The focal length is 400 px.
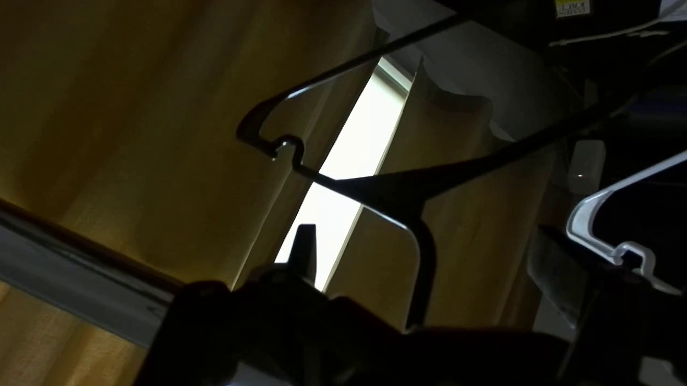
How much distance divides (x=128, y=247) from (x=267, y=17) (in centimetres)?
68.1

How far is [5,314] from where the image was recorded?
2.480 feet

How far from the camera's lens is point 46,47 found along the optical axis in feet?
2.659

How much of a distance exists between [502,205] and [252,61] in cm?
99.7

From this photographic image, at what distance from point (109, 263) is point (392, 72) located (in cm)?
126.7

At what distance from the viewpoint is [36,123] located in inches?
30.98

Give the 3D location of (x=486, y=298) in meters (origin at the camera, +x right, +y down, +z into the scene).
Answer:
(0.489, 0.362, 1.350)

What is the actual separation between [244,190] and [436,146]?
2.230 ft

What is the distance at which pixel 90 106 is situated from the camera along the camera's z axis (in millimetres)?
840

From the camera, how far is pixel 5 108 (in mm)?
764

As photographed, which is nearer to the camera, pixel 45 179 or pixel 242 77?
pixel 45 179

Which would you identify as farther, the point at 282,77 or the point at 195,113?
the point at 282,77

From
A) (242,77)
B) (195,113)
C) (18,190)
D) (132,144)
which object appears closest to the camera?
(18,190)

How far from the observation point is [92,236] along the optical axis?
0.817 meters

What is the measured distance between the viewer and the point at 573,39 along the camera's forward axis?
1312 mm

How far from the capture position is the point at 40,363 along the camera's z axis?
77.9cm

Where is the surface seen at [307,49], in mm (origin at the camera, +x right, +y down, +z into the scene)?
(-100, -398, 1101)
